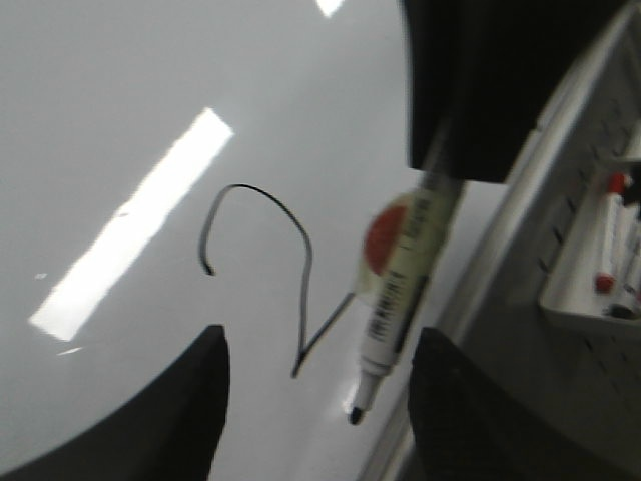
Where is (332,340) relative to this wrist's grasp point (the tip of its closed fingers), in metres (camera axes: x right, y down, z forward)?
(0.007, 0.035, 0.165)

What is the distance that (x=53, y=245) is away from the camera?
0.951ft

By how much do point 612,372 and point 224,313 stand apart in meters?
0.454

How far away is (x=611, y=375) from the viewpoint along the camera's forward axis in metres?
0.528

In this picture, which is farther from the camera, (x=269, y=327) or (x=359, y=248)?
(x=359, y=248)

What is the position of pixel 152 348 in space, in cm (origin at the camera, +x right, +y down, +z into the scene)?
(-9.2, 7.0, 27.1)

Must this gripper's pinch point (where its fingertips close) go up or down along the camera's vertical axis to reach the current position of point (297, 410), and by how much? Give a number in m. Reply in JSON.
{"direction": "down", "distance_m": 0.068}

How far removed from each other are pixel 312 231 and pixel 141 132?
0.132 meters

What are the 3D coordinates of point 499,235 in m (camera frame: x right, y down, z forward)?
(0.114, 0.010, 0.317)

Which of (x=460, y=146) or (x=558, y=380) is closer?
(x=460, y=146)

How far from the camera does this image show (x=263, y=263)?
0.299m

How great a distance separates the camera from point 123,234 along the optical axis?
298 mm

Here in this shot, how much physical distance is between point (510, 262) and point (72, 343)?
261 mm

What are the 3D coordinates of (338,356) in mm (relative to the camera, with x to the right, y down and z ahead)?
(10, 76, 278)

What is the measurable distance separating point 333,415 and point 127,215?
0.169m

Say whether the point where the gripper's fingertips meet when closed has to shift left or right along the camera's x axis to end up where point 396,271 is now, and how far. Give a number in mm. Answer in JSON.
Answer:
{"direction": "right", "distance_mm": 25}

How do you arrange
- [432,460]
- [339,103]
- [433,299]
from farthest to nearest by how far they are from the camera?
[339,103]
[433,299]
[432,460]

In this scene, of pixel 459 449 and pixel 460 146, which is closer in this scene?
pixel 459 449

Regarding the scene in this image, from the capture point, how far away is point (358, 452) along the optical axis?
257 mm

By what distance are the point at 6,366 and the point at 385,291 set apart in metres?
0.215

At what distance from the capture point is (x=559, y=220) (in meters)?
0.469

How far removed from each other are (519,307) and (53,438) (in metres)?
0.346

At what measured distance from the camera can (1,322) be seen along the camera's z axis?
0.269 metres

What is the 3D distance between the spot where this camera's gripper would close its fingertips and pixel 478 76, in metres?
0.090

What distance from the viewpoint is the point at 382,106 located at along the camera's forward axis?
0.361 meters

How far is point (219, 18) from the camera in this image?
380mm

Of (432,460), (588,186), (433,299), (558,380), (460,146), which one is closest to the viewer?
(432,460)
